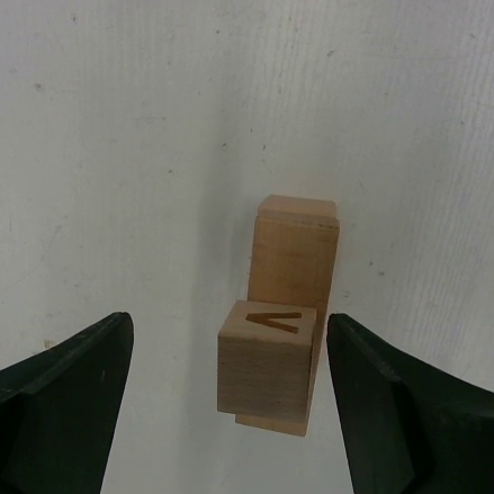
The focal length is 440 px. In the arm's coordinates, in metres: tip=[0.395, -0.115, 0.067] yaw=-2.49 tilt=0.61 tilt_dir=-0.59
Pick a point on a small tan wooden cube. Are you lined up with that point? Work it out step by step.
Small tan wooden cube: at (266, 338)
Where the gripper would land if it went straight down: (225, 346)
Gap right in the picture ≈ 0.015 m
Gap up in the picture ≈ 0.008 m
Picture right, in the arm's axes = (cos(yaw), sin(yaw)) = (cos(-2.49), sin(-2.49)) = (-0.795, -0.606)
Picture up, in the arm's axes = (-sin(yaw), cos(yaw)) = (0.606, -0.795)
Move = gap right * picture right + gap up * picture up = 0.015 * (-0.795, -0.606) + 0.008 * (0.606, -0.795) = (-0.007, -0.015) m
Goal = tip + move = (0.395, -0.115) + (-0.007, -0.015) = (0.388, -0.130) m
Distance to move = sqrt((-0.007)^2 + (-0.015)^2) = 0.017 m
Lined up (within 0.02 m)? 0.017 < 0.02, so yes
